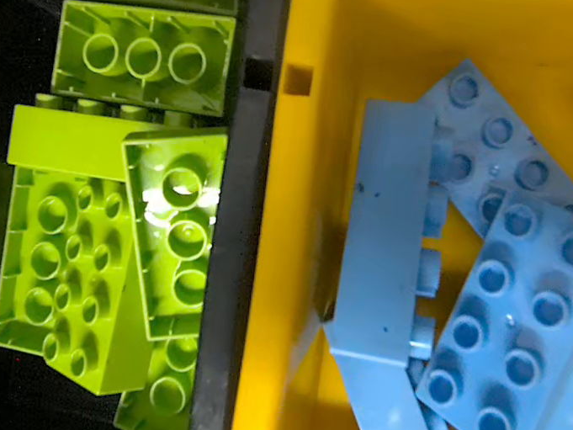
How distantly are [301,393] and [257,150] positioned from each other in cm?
6.9

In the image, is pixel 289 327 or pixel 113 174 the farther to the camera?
pixel 113 174

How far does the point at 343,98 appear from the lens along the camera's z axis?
14.7 cm

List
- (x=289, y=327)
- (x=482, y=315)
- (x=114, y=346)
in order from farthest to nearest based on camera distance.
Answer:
(x=114, y=346)
(x=482, y=315)
(x=289, y=327)

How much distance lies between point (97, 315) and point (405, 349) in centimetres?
10.1

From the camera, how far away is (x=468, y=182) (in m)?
0.174

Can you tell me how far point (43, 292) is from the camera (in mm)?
215

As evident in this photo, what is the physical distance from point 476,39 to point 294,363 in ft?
0.324

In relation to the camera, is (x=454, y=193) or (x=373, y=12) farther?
(x=454, y=193)

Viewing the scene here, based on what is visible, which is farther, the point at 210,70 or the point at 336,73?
the point at 210,70

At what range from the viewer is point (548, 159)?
171 millimetres

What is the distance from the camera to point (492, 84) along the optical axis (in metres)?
0.191

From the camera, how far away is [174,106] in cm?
19.2

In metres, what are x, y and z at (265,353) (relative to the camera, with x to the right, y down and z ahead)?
(-0.004, 0.029, 0.132)

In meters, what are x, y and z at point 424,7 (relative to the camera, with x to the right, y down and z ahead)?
(0.035, -0.049, 0.139)

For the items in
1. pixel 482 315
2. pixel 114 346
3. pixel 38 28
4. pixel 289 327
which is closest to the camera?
pixel 289 327

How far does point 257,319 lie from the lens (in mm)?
133

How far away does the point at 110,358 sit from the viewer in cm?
18.8

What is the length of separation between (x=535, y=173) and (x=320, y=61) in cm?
8.5

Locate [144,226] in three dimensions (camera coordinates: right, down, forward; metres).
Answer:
(-0.044, 0.003, 0.181)

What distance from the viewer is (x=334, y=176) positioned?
0.149 metres

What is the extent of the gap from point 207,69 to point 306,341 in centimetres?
9.3

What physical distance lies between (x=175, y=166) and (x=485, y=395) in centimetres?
11.0
